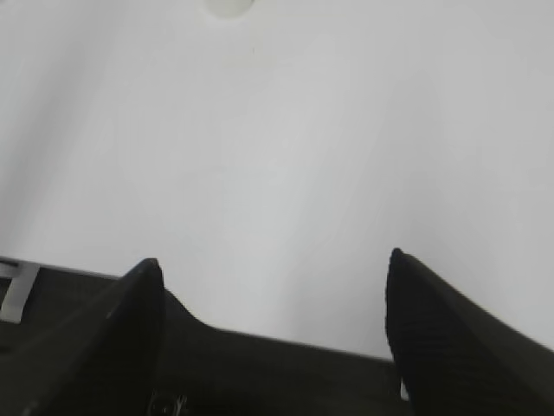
[request] What depth does the camera see pixel (537, 393) at?
A) 2 centimetres
B) 3 centimetres
C) 6 centimetres
D) 13 centimetres
[reply] C
[request] How far does pixel (194, 399) sit from pixel (250, 216)?
A) 21 centimetres
B) 15 centimetres
C) 43 centimetres
D) 30 centimetres
[reply] B
[request] depth from camera for pixel (288, 336)
A) 51 centimetres
B) 32 centimetres
C) 21 centimetres
D) 79 centimetres
[reply] B
[request] Guess how far pixel (194, 399) is from the lens.
A) 31 centimetres
B) 16 centimetres
C) 61 centimetres
[reply] A
[request] From where this photo was taken, how far away is pixel (470, 230)?
A) 22 centimetres
B) 34 centimetres
[reply] B
